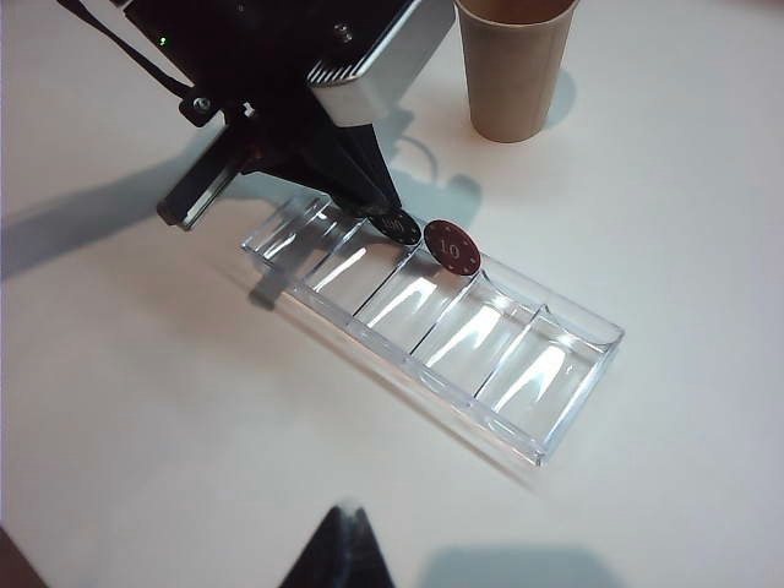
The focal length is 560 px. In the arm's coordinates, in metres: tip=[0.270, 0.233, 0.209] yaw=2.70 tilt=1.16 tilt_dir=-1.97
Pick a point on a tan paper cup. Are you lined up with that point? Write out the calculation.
Tan paper cup: pixel (512, 37)
Where the gripper would land if lowered vertically: below the picture
Gap right in the picture: about 0.058 m
Gap up in the picture: about 0.265 m
Picture right, in the arm's axes = (cos(yaw), sin(yaw)) = (cos(2.70), sin(2.70)) = (-0.904, 0.427)
Picture up, in the arm's axes = (-sin(yaw), cos(yaw)) = (-0.427, -0.904)
Move = gap right * picture right + gap up * picture up = 0.058 * (-0.904, 0.427) + 0.265 * (-0.427, -0.904) = (-0.166, -0.215) m
Goal = tip + move = (0.270, 0.233) + (-0.166, -0.215) = (0.104, 0.018) m
Length of the move = sqrt((-0.166)^2 + (-0.215)^2) = 0.272 m
Lined up (within 0.02 m)? 0.272 >= 0.02, so no
